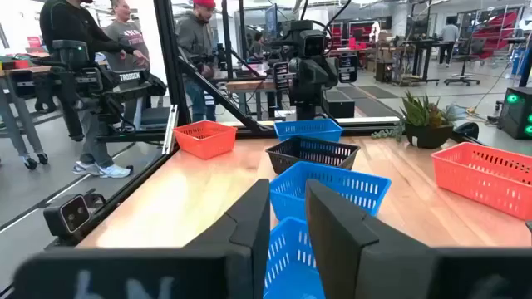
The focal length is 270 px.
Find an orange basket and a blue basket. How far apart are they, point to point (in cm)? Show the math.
Orange basket: pixel (213, 141), depth ≈ 64.7 cm
Blue basket: pixel (293, 281), depth ≈ 29.5 cm
Offset in the image plane ≈ 22.7 cm
Depth offset = 64.7 - 29.5 = 35.2 cm
Total distance = sqrt(offset in the image plane^2 + depth offset^2) = sqrt(22.7^2 + 35.2^2) = 41.9 cm
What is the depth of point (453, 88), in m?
4.863
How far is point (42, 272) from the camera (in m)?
0.034
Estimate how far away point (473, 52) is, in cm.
459.8
